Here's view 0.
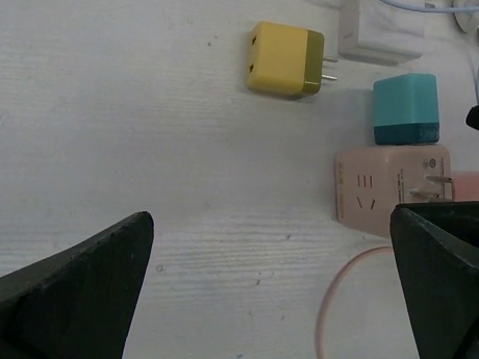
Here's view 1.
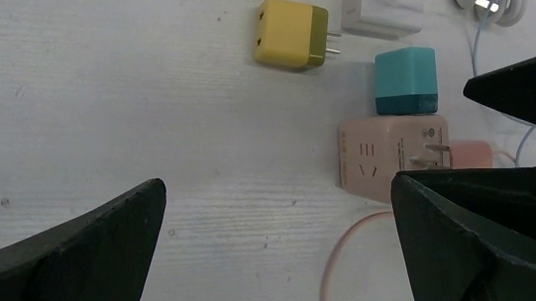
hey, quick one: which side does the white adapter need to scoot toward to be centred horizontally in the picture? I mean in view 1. Left.
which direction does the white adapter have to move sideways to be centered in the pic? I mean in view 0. Left.
